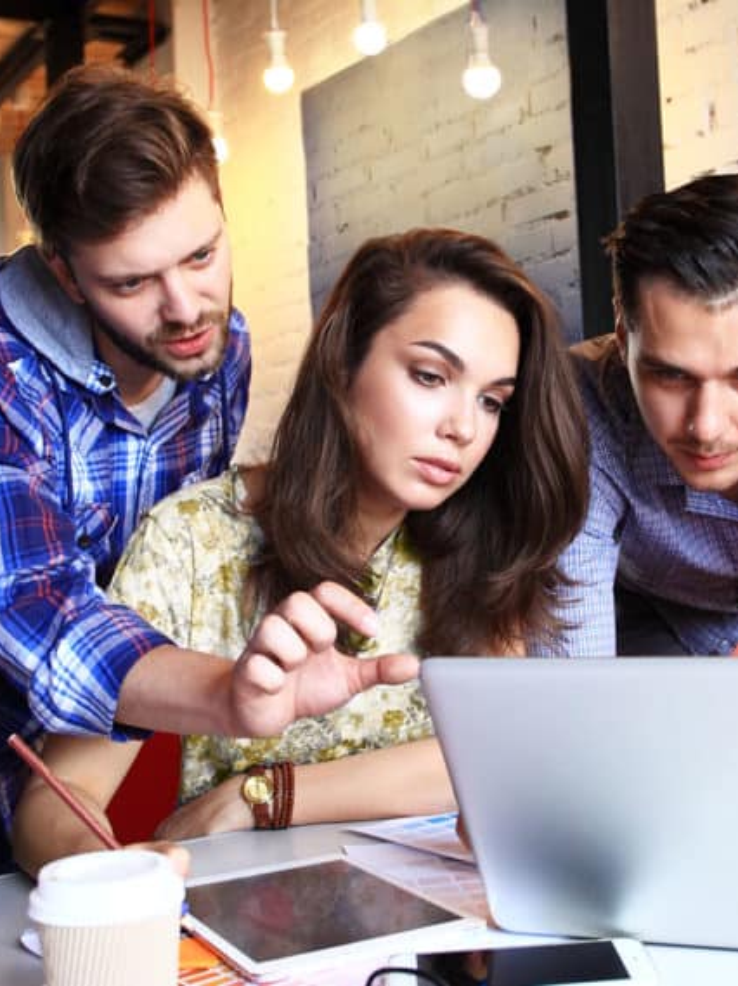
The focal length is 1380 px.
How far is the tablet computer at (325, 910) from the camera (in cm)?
108.5
